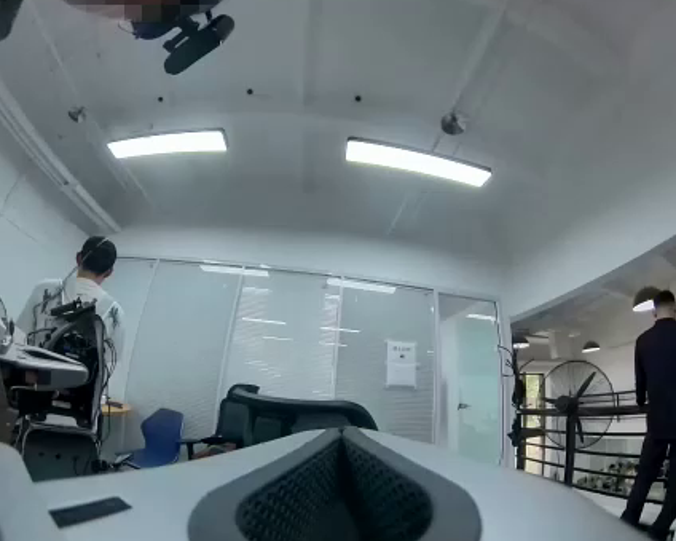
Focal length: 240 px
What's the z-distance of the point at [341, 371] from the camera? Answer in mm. That's 2099 mm.
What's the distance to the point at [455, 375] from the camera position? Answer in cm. 220.4 cm, roughly.
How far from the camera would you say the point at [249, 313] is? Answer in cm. About 224.2 cm from the camera.
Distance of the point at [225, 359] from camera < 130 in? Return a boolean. true
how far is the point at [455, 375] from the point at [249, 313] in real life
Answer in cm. Roughly 221.7 cm in a straight line.
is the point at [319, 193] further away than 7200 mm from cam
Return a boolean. false
